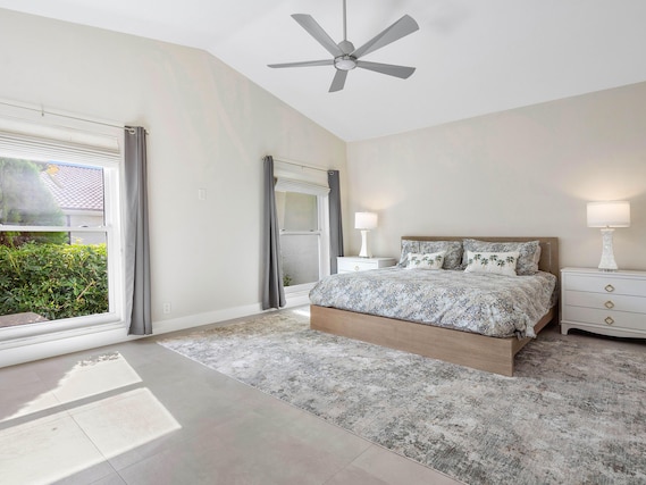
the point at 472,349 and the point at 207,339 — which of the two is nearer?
the point at 472,349

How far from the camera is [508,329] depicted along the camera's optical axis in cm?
260

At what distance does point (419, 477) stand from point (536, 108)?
13.7 ft

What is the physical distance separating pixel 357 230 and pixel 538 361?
3.60m

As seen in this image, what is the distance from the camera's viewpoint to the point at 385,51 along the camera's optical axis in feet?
12.0

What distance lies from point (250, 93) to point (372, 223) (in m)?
2.44

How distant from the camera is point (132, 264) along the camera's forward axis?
3614 mm

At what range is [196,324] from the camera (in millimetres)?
4191

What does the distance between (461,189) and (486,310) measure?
8.24 feet

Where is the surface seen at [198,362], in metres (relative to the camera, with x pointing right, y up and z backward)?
(-1.02, -0.98, -3.02)

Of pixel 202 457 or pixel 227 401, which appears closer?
pixel 202 457

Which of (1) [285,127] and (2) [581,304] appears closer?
(2) [581,304]

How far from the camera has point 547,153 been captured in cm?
414

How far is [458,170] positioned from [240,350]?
350 centimetres

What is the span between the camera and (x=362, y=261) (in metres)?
5.36

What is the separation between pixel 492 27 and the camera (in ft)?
10.5

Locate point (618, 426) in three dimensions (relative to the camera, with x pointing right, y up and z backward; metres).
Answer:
(1.55, -0.97, -1.93)

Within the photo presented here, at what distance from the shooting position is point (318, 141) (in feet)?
18.4

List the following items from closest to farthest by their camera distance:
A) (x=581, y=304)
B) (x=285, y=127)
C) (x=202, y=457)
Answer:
(x=202, y=457), (x=581, y=304), (x=285, y=127)

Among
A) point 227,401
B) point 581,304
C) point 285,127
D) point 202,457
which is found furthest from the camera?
point 285,127

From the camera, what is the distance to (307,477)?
158 cm

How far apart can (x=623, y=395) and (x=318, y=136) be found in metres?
4.64

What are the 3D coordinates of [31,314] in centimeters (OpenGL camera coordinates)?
(-261, -64, -331)
